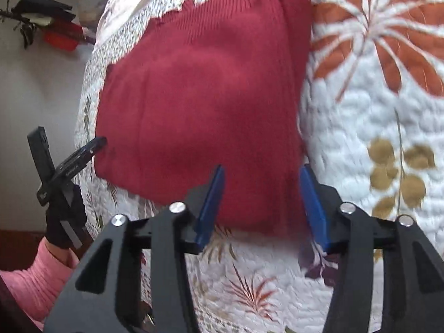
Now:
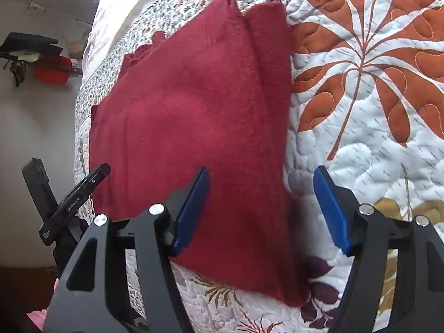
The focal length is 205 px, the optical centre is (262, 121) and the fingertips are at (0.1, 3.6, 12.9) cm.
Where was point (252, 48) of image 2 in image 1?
[282, 14]
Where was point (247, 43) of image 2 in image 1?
[279, 10]
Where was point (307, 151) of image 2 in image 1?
[318, 95]
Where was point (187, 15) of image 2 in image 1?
out of view
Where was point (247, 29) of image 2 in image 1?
[279, 2]
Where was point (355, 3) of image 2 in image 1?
out of view
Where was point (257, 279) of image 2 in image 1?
[262, 219]
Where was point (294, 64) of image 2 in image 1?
[313, 31]
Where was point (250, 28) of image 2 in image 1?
[282, 1]
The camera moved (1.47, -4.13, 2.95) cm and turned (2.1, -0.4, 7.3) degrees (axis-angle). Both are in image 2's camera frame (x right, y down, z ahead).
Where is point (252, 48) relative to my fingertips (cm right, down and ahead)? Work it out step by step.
Same point in image 1: (282, 14)
Lens distortion: too large to triangulate
Depth ≈ 14.5 cm
Right of the camera ≈ -0.8 cm
Down from the camera ≈ -5.5 cm
From the fingertips = (right, down, depth) - fingertips = (-0.8, -5.5, 14.5) - (0.1, 3.6, 12.9) = (-0.9, -9.1, 1.6) cm
Is that point where the fingertips would close? no
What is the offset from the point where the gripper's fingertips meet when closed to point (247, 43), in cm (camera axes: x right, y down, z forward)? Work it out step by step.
Same point in image 1: (279, 10)
Lens distortion: too large to triangulate
Depth ≈ 14.7 cm
Right of the camera ≈ -1.1 cm
Down from the camera ≈ -5.9 cm
From the fingertips = (right, down, depth) - fingertips = (-1.1, -5.9, 14.7) - (0.1, 3.6, 12.9) = (-1.2, -9.5, 1.8) cm
Is that point where the fingertips would close? no
